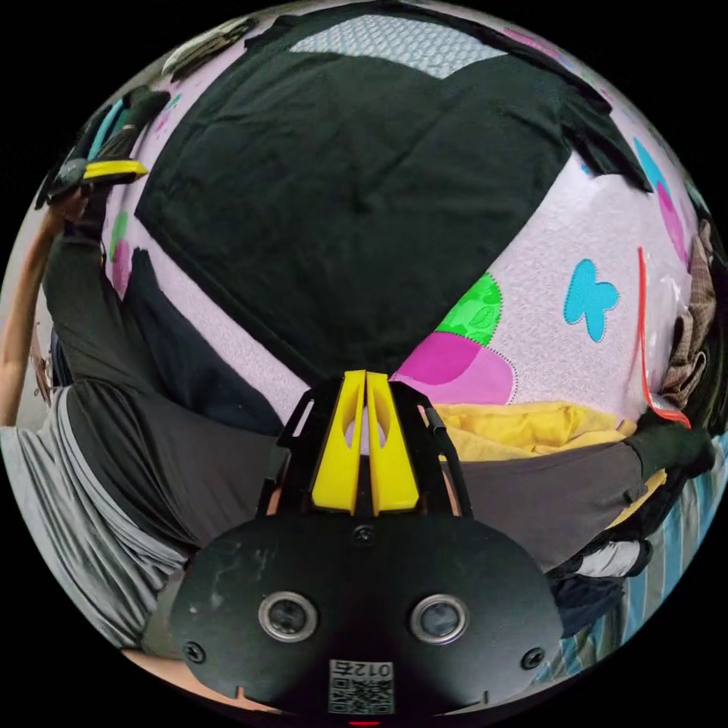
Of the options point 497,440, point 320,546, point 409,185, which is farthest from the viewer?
point 497,440

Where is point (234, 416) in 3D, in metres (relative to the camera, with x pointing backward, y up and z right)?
(-0.283, -0.069, -0.193)

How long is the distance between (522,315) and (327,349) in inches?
8.08

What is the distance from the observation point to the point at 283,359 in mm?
249

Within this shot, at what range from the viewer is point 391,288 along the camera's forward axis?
18.6 cm

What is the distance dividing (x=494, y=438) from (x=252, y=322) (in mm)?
300

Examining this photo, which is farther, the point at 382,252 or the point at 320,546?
the point at 382,252

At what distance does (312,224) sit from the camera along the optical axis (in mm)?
172

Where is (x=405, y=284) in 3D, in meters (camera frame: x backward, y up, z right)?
(-0.182, 0.078, 0.039)

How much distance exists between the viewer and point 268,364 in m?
0.26

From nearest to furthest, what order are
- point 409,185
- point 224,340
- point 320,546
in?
point 320,546 < point 409,185 < point 224,340

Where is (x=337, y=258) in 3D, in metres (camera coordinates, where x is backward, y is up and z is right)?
(-0.184, 0.106, -0.024)

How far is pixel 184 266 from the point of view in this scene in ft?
0.73

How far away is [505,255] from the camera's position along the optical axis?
15.5 centimetres

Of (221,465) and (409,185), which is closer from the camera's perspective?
(409,185)

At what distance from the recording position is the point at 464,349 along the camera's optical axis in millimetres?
197

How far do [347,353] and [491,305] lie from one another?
152mm

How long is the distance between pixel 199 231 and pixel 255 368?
200 millimetres

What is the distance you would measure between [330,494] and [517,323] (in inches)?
8.53

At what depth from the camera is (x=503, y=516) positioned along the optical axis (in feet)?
0.48

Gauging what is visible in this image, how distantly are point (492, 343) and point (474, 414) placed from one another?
0.250 feet

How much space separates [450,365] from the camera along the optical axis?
0.20 metres

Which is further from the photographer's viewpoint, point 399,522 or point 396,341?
point 396,341
